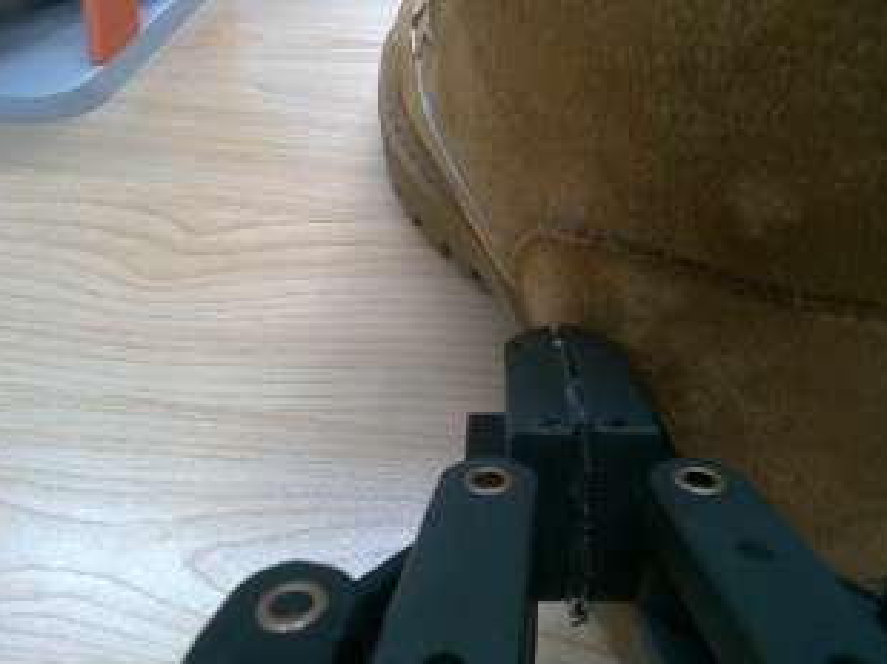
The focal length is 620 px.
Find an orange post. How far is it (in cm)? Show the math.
Location: (110, 44)
Edges: (87, 32), (135, 32)
Apparent size = 135 − 87 = 48 px
Physical size ≈ 2.4 cm
Distance = focal length × physical size / apparent size = 620 × 2.4 / 48 = 31.0 cm
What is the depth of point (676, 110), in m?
0.087
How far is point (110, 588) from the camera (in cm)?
15.0
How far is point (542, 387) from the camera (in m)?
0.090
